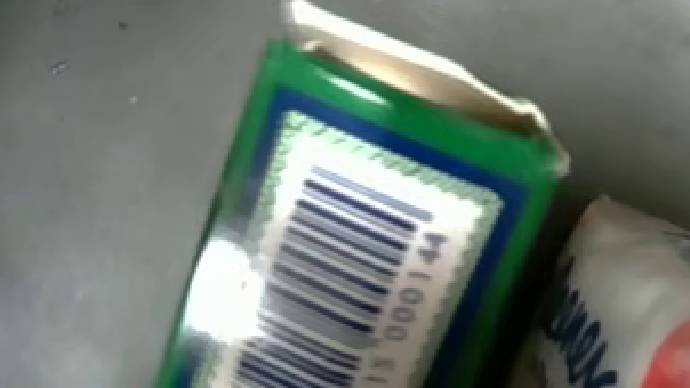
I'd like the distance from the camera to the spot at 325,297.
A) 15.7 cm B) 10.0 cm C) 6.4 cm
C) 6.4 cm
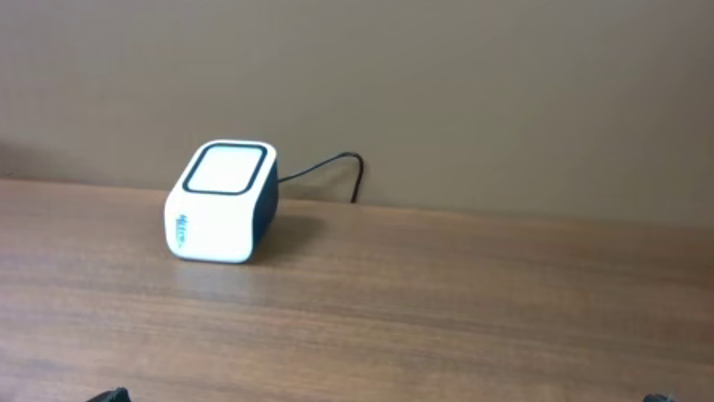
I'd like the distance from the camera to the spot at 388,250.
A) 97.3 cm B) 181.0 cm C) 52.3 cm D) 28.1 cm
C) 52.3 cm
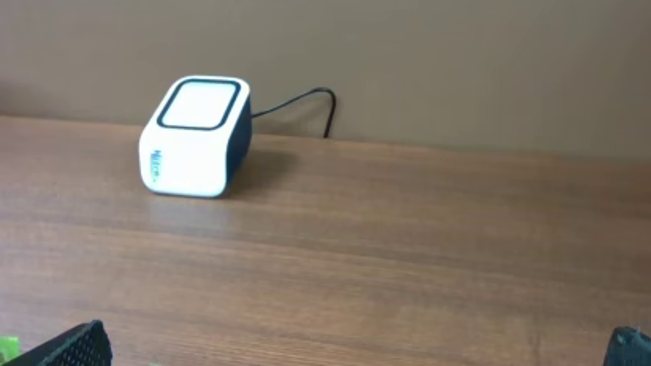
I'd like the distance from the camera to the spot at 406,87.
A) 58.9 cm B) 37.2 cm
A) 58.9 cm
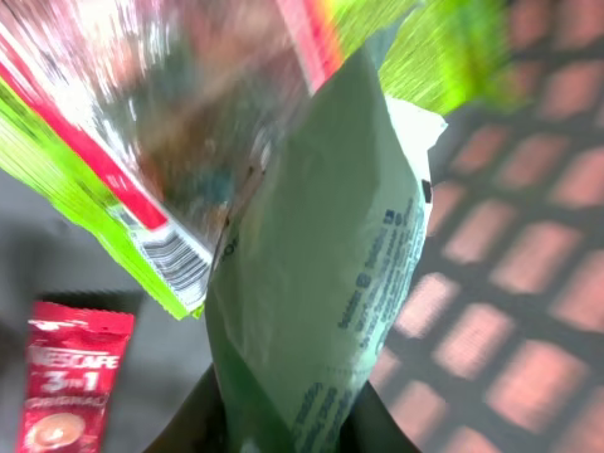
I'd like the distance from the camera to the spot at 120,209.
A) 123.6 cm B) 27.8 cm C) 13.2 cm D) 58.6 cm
C) 13.2 cm
